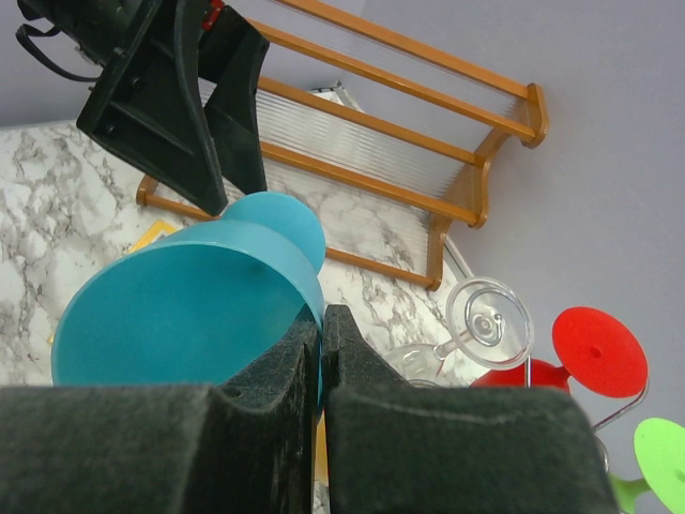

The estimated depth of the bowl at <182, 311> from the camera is 16.6cm.
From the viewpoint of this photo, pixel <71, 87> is 66.7cm away.
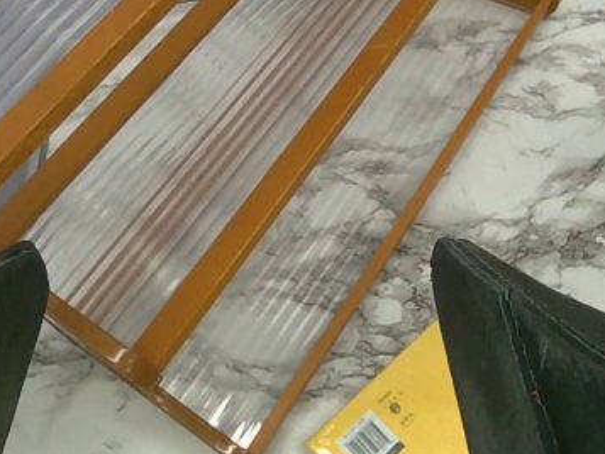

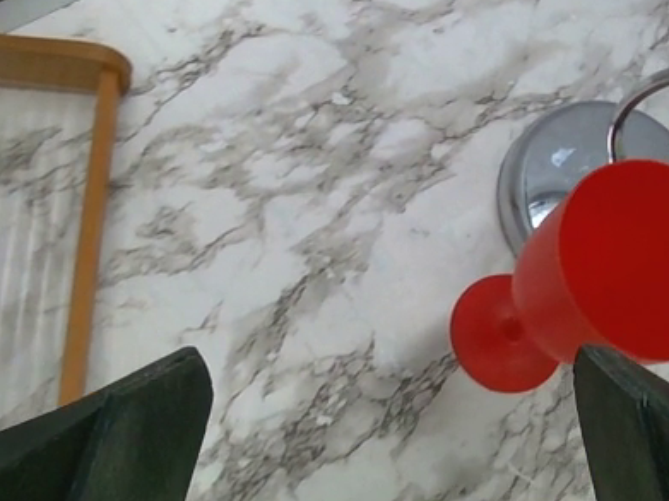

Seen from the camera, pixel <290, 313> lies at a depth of 40.1cm.
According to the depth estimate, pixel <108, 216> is 41.1cm from the camera.
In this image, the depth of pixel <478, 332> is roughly 40.3cm.
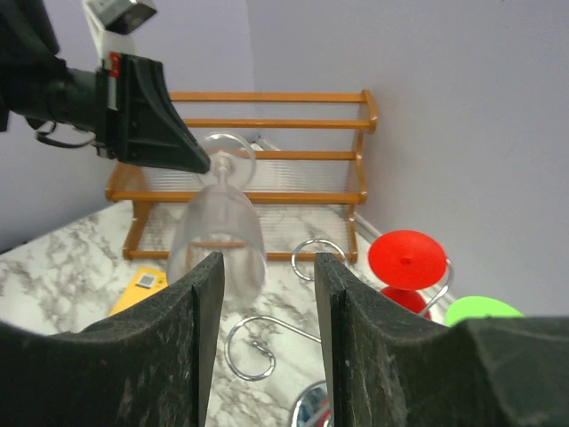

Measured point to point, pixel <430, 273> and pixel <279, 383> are 37.4cm apart.
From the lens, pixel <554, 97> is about 41.5cm away.
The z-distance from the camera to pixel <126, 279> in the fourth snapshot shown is 72.1cm.
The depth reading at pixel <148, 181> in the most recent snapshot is 75.5cm.
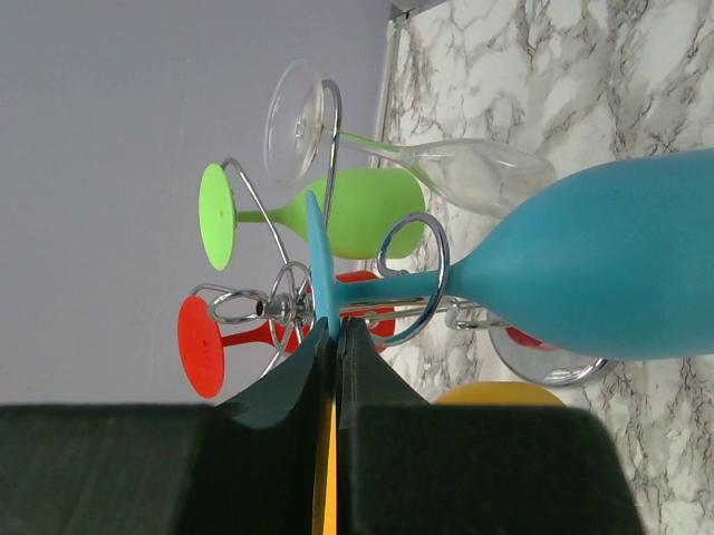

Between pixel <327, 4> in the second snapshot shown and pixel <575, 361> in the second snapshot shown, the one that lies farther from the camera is pixel <327, 4> in the second snapshot shown.
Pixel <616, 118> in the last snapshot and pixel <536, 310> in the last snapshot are 38.3cm apart.
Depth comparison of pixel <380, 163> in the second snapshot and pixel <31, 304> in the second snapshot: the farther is pixel <380, 163> in the second snapshot.
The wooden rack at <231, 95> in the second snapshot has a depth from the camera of 61.6cm.
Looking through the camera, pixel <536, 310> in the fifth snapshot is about 14.5cm away.
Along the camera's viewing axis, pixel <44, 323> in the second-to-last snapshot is 65.6cm out.
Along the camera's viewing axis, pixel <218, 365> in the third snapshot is 38.9cm out.
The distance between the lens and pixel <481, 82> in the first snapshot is 56.3cm.
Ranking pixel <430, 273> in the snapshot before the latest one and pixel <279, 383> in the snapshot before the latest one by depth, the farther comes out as pixel <279, 383> in the snapshot before the latest one.
